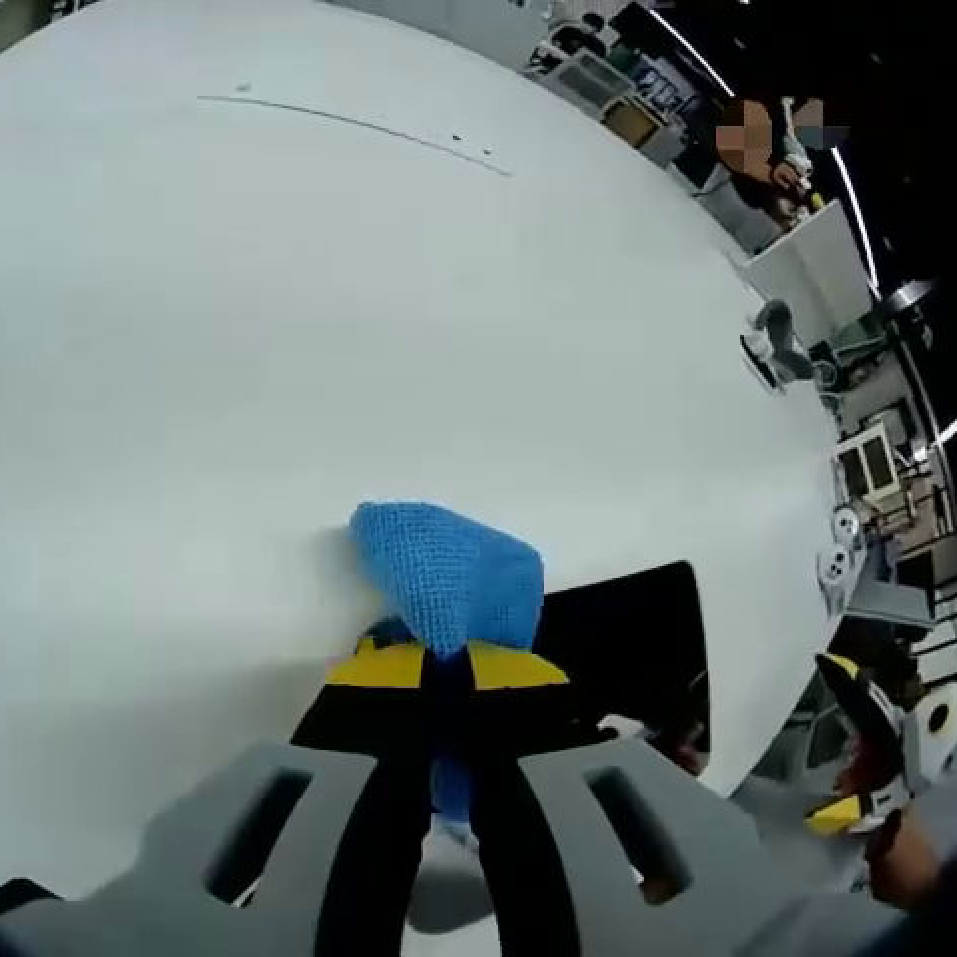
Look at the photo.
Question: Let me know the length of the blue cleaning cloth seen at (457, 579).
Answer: I make the blue cleaning cloth seen at (457, 579) about 63 mm.

